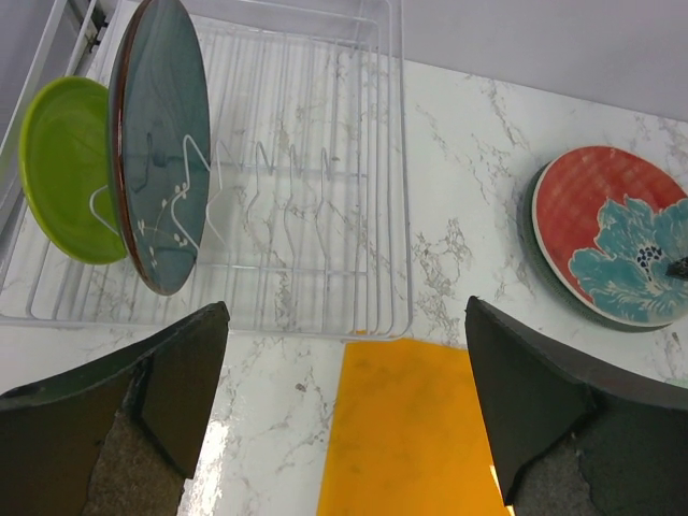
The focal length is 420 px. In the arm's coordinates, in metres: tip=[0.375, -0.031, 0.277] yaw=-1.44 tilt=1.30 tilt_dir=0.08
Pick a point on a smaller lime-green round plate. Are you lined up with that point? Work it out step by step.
Smaller lime-green round plate: at (62, 144)
Where the gripper would land, going straight down: (303, 393)
Error right in the picture ≈ -0.196 m
Error up in the picture ≈ 0.165 m
Picture right, in the arm's axes = (cos(yaw), sin(yaw)) = (cos(-1.44), sin(-1.44)) = (0.130, -0.991)
Picture up, in the arm's axes = (-sin(yaw), cos(yaw)) = (0.991, 0.130)
Move = error right · picture right + error up · picture up = -0.196 · (0.130, -0.991) + 0.165 · (0.991, 0.130) = (0.138, 0.216) m
Goal = tip + move = (0.375, -0.031) + (0.138, 0.216) = (0.513, 0.185) m
Distance to move = √(0.138² + 0.216²) = 0.256 m
Lined up (within 0.02 m)? 0.256 ≥ 0.02, so no
